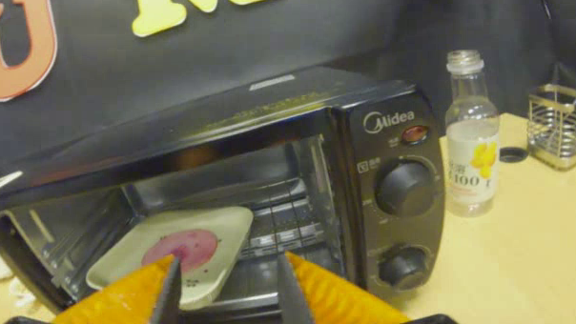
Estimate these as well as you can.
distance from camera to point (352, 141): 6 inches
far object point (372, 206) vs point (67, 244): point (67, 244)
straight-line distance point (214, 309) to point (373, 109): 8 inches
depth of point (214, 309): 8 inches
